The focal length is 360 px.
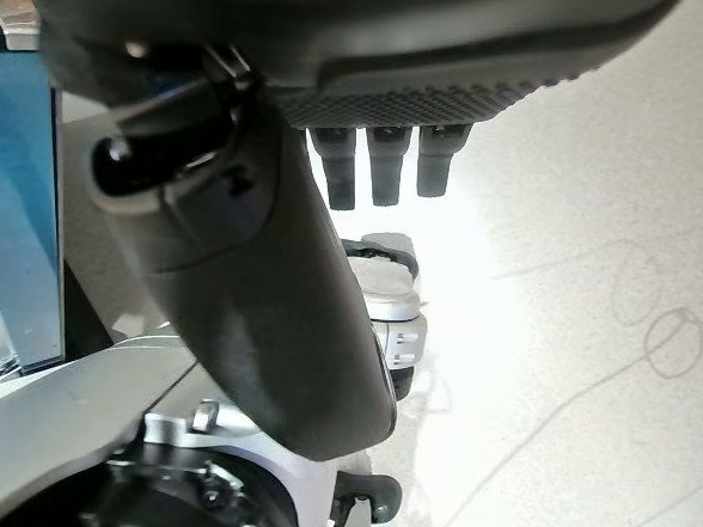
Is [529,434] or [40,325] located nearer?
[40,325]

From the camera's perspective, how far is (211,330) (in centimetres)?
7.0

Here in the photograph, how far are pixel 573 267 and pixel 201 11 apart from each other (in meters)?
0.719

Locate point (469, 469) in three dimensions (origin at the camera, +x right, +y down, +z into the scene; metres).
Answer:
(0.217, 0.379, 0.657)

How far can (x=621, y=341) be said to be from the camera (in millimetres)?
625

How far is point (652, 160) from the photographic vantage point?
0.621 metres

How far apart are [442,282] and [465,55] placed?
628 mm

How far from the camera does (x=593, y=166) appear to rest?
0.631 metres

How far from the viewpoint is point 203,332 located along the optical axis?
0.070 meters

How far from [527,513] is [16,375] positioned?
859 mm

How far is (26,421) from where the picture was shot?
5.99 inches

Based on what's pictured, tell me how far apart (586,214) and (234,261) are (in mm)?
721

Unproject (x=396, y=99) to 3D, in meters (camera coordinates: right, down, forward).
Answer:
(0.008, -0.030, 0.067)

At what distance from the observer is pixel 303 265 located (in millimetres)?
69

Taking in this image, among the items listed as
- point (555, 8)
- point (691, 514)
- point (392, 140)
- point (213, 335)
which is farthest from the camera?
point (691, 514)

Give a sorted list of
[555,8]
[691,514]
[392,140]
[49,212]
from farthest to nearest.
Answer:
[691,514]
[49,212]
[392,140]
[555,8]

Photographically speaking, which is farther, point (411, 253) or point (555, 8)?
point (411, 253)

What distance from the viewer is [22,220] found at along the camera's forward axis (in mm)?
274

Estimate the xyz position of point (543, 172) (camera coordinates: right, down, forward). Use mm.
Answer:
(340, -161, 640)

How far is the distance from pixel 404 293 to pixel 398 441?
1.661ft

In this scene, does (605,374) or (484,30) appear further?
(605,374)

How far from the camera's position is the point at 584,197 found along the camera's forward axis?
63.2 centimetres

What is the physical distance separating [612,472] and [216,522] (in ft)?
2.492
